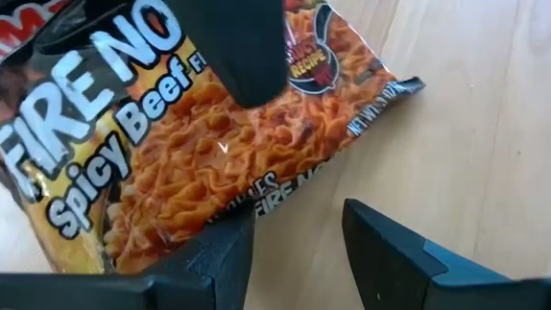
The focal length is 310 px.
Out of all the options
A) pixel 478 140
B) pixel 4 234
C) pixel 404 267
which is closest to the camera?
pixel 404 267

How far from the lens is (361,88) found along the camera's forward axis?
0.10 meters

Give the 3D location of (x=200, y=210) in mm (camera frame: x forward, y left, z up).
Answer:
(82, 20, -15)

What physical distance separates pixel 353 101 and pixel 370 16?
7.3cm

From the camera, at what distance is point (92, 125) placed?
0.258 ft

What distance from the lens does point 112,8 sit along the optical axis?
8.2cm

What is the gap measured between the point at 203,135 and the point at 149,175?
0.02m

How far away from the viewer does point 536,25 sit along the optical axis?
0.12m

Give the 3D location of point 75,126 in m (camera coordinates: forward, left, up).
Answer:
(0.078, 0.051, 0.007)

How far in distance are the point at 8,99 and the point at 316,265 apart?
103 mm

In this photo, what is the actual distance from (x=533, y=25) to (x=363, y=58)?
0.08 metres

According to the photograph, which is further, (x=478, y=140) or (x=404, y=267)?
(x=478, y=140)

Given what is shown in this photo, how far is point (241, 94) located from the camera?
6.2 centimetres

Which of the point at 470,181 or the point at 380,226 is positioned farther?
the point at 470,181

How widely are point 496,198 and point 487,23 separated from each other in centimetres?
7.6

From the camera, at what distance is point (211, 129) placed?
0.279 feet

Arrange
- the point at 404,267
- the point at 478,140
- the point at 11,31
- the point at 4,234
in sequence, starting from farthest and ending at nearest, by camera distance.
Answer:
the point at 4,234 > the point at 478,140 > the point at 11,31 > the point at 404,267

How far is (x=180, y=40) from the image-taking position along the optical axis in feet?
0.28

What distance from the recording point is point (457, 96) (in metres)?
0.12

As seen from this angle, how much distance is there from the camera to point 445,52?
0.423 feet

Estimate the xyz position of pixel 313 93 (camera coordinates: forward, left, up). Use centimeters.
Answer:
(9.5, -1.1, 1.9)
